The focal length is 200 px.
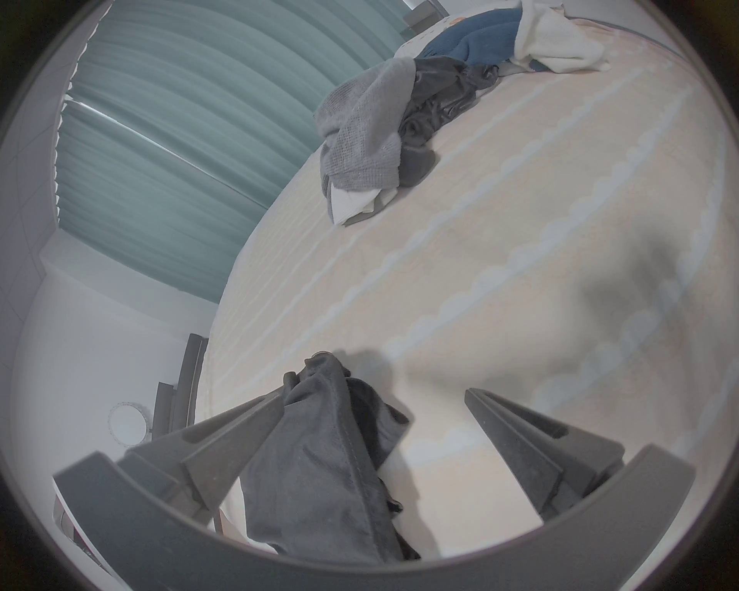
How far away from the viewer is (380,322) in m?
0.171

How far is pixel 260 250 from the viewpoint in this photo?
2.295ft

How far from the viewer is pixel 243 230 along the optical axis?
153.6 cm

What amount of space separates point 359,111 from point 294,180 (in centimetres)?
90.7

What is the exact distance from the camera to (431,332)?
0.445 ft

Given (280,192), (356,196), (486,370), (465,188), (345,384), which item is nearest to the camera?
(486,370)

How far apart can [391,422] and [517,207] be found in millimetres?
178

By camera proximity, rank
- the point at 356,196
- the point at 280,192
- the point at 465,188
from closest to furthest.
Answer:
the point at 465,188
the point at 356,196
the point at 280,192

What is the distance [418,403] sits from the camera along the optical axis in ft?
0.400

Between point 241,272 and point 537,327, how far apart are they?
1.036 m

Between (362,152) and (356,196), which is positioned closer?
(362,152)

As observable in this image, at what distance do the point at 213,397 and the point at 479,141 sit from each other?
0.884 metres

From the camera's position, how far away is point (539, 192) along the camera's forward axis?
109mm

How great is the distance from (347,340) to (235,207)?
1.756 metres

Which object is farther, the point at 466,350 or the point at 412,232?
the point at 412,232

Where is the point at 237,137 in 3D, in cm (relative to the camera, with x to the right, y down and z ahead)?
(-87.6, -105.1, 95.4)

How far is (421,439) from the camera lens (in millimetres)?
110

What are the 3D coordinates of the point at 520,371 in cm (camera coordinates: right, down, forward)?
(8.2, 4.1, 8.9)

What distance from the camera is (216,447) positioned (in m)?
0.044

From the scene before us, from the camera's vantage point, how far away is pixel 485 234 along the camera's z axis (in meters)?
0.131

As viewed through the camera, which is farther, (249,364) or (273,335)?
(249,364)

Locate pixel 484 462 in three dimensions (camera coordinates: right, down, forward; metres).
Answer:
(0.064, 0.093, 0.081)

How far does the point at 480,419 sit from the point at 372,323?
0.117 m
